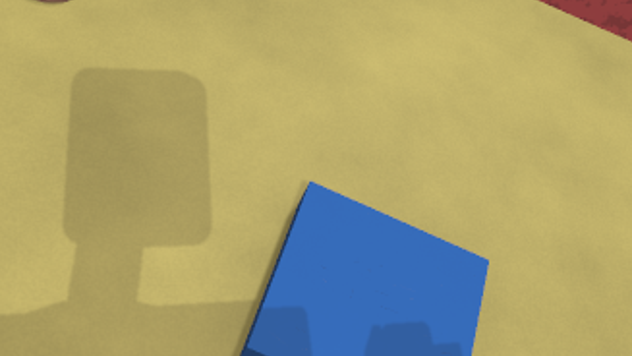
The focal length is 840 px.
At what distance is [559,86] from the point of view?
28.4 cm

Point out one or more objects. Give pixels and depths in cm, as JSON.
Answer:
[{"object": "tile", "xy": [370, 318], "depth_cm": 19.7}]

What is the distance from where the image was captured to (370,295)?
200 millimetres

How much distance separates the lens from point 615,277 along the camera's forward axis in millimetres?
242

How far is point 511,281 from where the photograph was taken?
22.9 cm

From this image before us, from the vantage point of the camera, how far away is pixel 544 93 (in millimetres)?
279

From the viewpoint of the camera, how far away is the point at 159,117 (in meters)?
0.224

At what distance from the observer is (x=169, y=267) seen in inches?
7.81

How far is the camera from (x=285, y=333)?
187mm
